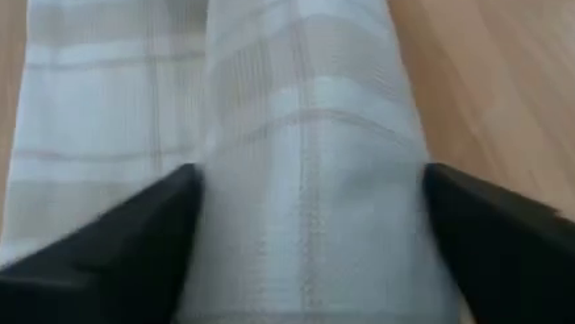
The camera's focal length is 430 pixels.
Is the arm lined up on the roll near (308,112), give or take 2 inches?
Yes.

